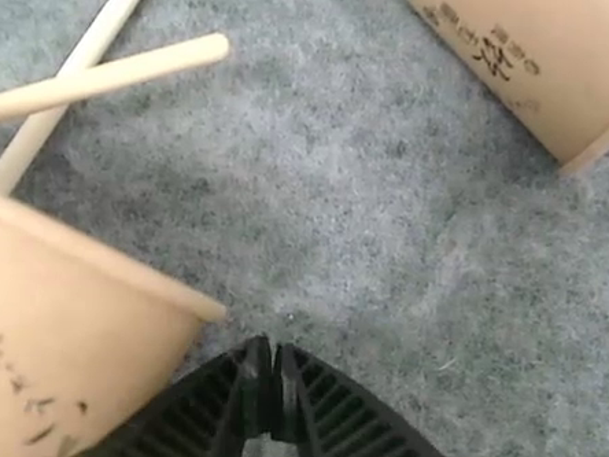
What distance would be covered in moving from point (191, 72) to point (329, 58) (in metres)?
0.036

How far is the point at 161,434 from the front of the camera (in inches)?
3.68

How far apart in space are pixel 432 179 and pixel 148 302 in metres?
0.091

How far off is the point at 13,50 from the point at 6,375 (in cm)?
9.6

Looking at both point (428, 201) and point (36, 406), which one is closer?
point (36, 406)

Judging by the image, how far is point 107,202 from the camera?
145mm

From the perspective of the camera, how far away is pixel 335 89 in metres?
0.161

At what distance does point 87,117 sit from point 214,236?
4.1 cm

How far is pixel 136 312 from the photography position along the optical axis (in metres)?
0.091

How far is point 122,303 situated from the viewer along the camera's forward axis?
8.9cm

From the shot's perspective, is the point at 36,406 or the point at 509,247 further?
the point at 509,247

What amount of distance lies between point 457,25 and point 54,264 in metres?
0.101

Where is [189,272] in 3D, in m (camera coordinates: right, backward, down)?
(-0.027, -0.145, 0.010)

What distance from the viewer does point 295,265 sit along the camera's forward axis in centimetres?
14.9

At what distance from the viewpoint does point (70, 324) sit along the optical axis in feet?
0.277

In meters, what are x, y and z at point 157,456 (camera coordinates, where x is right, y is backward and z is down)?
(-0.021, -0.090, 0.033)

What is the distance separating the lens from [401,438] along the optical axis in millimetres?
97

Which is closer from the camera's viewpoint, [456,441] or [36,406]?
[36,406]

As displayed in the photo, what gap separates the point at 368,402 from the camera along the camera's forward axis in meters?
0.106

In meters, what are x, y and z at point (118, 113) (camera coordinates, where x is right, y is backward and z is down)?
(-0.044, -0.150, -0.028)

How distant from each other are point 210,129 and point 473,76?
0.072 metres
